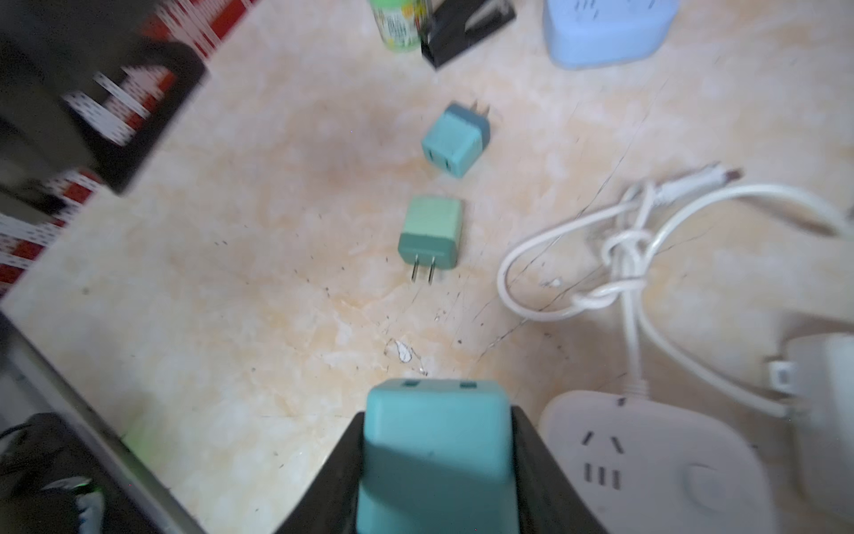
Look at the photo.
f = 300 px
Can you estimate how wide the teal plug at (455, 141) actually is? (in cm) ~4.4 centimeters
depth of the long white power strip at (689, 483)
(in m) ~0.140 meters
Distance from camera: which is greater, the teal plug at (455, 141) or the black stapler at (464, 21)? the black stapler
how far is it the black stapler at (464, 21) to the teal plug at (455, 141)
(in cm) ~13.3 centimeters
